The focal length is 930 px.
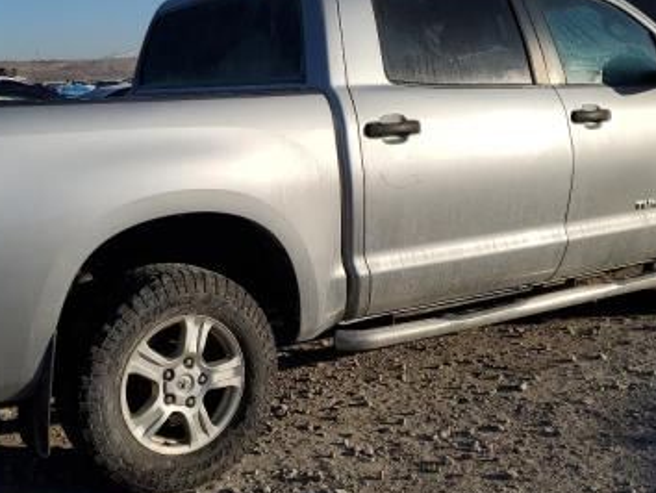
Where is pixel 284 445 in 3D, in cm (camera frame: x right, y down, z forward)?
(-18, 80, 378)

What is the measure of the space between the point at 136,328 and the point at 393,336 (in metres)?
1.13

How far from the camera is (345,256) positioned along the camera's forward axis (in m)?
3.67

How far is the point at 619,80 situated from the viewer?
15.8 feet

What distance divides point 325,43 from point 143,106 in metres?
0.93

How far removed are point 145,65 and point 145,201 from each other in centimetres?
200

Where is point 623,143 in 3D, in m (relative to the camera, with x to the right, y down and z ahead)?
(1.42, -0.50, 4.64)

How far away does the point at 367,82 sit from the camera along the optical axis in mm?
3781

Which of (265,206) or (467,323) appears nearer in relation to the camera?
(265,206)

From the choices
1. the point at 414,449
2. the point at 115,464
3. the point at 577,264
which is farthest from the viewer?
the point at 577,264

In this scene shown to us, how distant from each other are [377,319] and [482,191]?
2.40ft

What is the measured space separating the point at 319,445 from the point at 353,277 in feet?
2.28

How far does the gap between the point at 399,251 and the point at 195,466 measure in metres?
1.18

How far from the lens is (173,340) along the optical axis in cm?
335

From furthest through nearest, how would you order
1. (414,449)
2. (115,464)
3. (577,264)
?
(577,264) > (414,449) > (115,464)

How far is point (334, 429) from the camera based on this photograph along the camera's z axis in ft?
12.9

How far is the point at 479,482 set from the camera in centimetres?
340

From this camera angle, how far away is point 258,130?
133 inches

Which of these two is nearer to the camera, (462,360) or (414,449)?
(414,449)

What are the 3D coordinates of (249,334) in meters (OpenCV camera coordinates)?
(-0.29, 0.32, 3.40)

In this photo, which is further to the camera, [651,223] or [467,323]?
[651,223]

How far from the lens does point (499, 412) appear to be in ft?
13.4

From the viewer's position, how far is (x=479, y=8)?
14.4 ft
